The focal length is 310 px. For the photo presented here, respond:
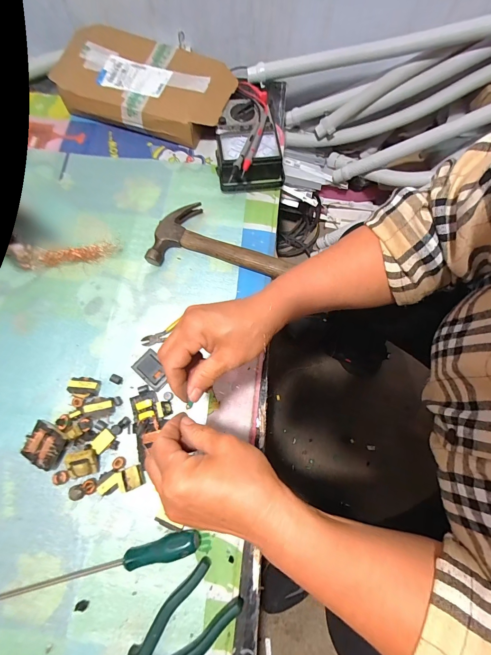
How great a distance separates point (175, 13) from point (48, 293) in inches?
24.44

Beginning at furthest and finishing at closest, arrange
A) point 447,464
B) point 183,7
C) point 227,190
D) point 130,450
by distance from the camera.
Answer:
1. point 183,7
2. point 227,190
3. point 130,450
4. point 447,464

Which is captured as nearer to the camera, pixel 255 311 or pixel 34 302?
pixel 255 311

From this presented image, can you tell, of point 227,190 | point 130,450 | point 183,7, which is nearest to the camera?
point 130,450

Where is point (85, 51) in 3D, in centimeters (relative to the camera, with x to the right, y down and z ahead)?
(-30.3, -52.3, 58.7)

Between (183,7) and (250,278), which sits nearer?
(250,278)

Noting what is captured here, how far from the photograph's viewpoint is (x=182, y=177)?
580mm

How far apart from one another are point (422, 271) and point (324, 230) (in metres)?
0.650

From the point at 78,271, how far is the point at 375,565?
55.1 cm

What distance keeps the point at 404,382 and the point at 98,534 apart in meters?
0.696

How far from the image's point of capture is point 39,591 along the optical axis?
39.9cm

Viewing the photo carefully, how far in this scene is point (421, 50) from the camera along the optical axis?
60.1 cm

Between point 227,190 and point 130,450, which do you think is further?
point 227,190

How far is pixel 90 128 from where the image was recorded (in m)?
0.615

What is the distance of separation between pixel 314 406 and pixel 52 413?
0.550 metres

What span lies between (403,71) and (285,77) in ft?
0.812

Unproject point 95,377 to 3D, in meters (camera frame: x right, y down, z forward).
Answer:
(-0.230, 0.077, 0.475)

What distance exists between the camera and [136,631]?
1.284 feet

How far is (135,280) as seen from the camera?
1.709 feet

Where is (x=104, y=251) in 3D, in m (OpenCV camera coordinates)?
(-0.236, -0.127, 0.516)

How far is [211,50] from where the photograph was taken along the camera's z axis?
2.213ft

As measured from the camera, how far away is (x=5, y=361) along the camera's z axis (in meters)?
0.482

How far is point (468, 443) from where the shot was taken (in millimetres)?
233
